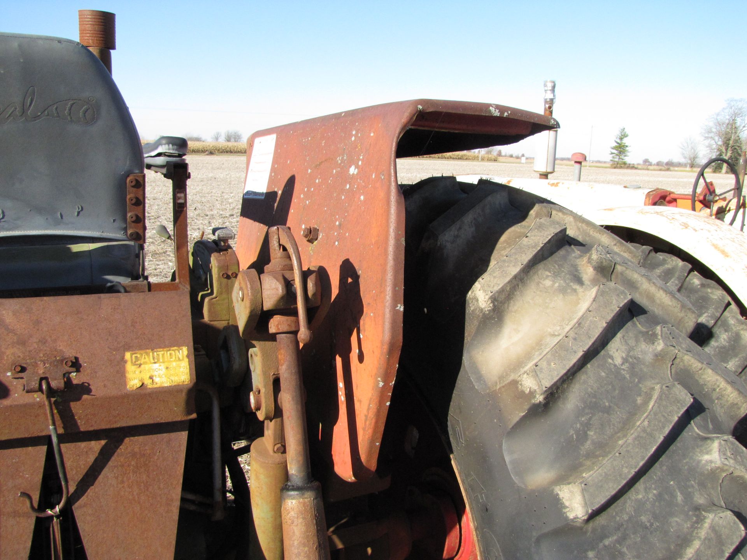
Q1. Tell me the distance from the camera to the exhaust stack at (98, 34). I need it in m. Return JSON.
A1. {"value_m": 2.57}

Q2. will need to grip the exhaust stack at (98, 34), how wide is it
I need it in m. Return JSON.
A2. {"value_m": 0.12}

